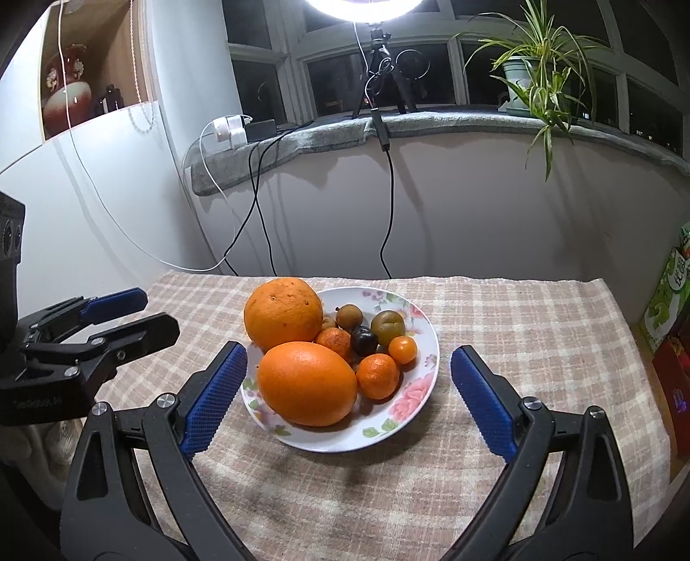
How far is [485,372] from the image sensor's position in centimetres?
8.5

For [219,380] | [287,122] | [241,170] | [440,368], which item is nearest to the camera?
[219,380]

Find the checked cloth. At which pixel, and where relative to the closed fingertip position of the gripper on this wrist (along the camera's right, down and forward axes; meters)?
(496, 328), offset (0.156, 0.022, 0.114)

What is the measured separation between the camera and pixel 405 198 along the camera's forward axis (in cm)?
43.1

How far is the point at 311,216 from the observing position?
50.5 cm

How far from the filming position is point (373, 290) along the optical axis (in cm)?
28.2

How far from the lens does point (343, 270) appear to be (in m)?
0.559

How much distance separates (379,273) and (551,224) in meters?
0.355

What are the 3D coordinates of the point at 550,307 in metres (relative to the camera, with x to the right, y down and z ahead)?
(0.239, 0.040, 0.243)

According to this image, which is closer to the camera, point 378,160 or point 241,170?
point 378,160

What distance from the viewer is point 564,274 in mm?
401

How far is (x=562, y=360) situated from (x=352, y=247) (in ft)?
1.351

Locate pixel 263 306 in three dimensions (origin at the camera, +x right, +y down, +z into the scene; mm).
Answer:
(-71, 29, 218)

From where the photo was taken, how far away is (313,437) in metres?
0.165

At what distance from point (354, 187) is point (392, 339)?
12.05 inches

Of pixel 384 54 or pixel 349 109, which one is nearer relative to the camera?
pixel 384 54

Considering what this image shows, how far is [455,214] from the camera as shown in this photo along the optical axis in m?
0.419

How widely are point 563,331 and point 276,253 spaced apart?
1.827ft
